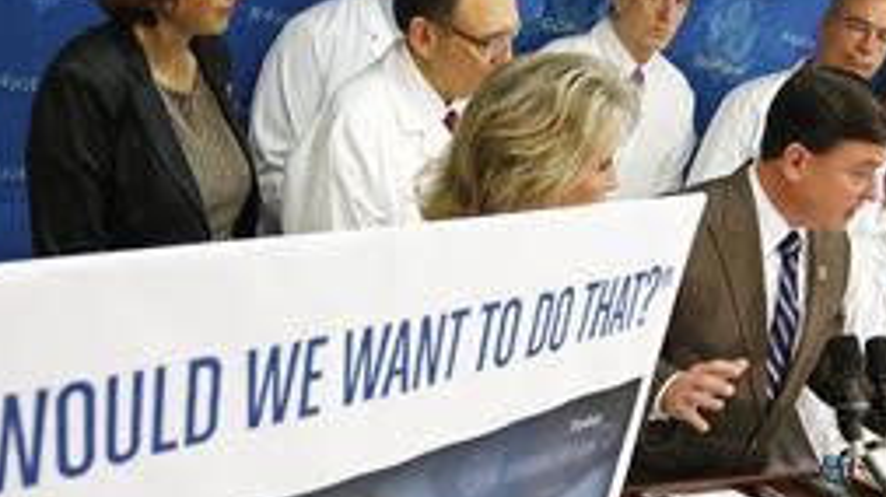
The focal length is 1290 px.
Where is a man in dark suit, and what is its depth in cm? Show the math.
Location: (782, 295)
Opposite edges: (733, 470), (842, 71)
Size in pixels = √((842 - 733)² + (470 - 71)²) = 414 px
Real size ≈ 85.8 cm
Distance = focal length · real size / size in pixels = 1290 · 85.8 / 414 = 267.3 cm
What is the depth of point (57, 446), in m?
1.204
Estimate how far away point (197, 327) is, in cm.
124.9
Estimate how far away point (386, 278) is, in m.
1.376
